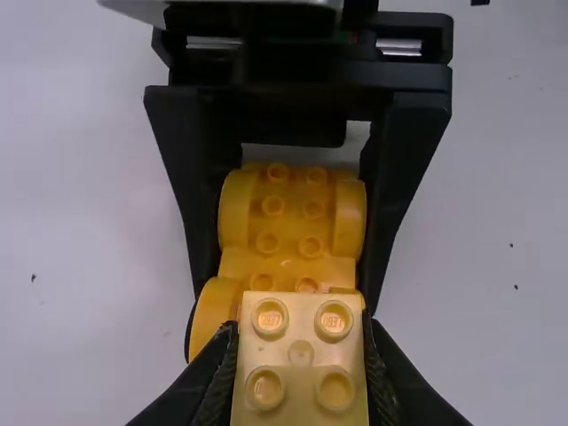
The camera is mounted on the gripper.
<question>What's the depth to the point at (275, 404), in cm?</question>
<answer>Maybe 8.0 cm.</answer>
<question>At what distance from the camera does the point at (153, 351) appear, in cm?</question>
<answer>13.3 cm from the camera.</answer>
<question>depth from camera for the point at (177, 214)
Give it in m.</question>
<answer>Depth: 0.165 m.</answer>
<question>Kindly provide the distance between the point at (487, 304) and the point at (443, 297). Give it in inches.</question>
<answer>It's about 0.7 in.</answer>
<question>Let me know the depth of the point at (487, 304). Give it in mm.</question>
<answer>Roughly 146 mm.</answer>
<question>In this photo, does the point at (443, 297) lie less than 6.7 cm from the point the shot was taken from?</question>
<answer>no</answer>
